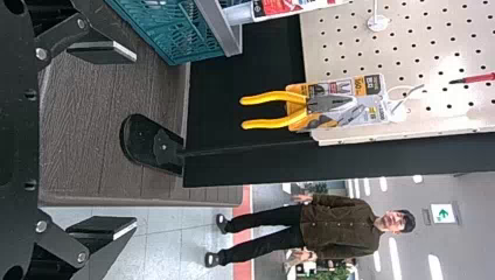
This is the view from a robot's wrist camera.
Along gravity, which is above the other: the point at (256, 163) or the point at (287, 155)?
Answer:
the point at (287, 155)
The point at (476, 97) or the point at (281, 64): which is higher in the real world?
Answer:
the point at (476, 97)
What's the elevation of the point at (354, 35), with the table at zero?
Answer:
approximately 35.8 centimeters
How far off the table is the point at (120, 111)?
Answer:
approximately 0.0 centimeters
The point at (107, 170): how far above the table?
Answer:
approximately 0.0 centimeters
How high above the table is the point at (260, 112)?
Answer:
approximately 16.9 centimeters
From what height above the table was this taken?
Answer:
approximately 26.8 centimeters
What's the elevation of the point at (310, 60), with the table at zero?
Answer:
approximately 27.5 centimeters
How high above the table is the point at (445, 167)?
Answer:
approximately 47.1 centimeters
